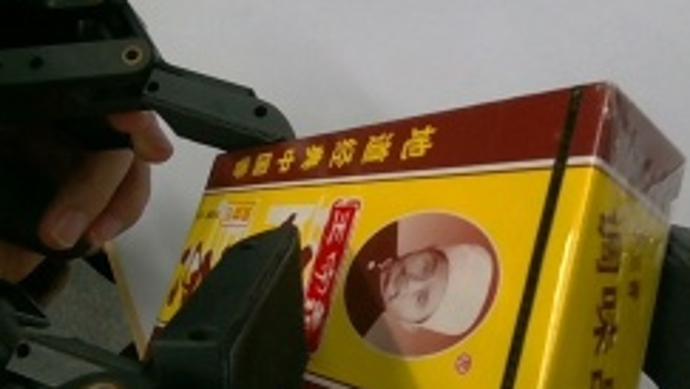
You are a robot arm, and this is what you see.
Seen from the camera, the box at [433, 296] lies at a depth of 4 inches.
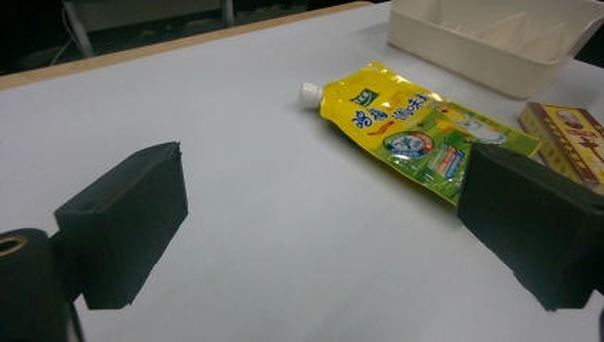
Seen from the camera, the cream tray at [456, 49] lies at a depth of 15 inches.
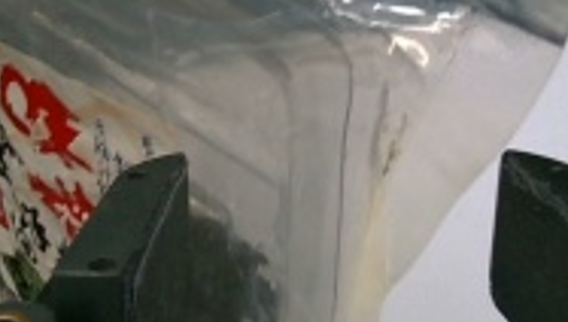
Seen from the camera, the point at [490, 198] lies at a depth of 13 inches.
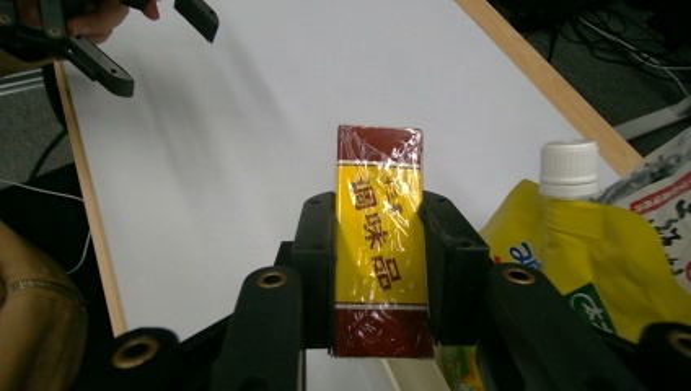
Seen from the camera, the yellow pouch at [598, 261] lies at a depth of 5 inches.
